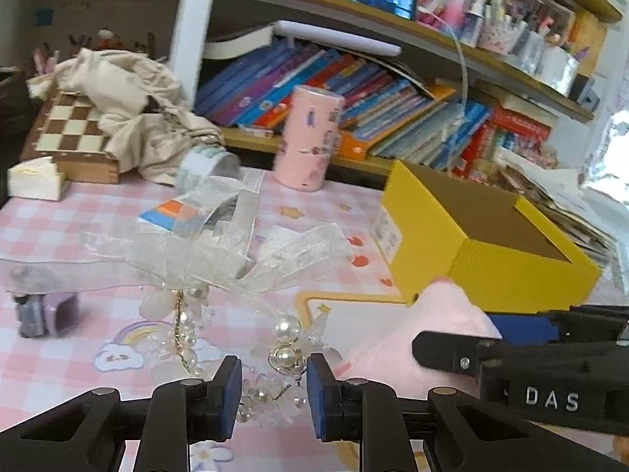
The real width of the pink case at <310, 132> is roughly 8.6 cm.
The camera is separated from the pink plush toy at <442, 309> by 20.4 cm.
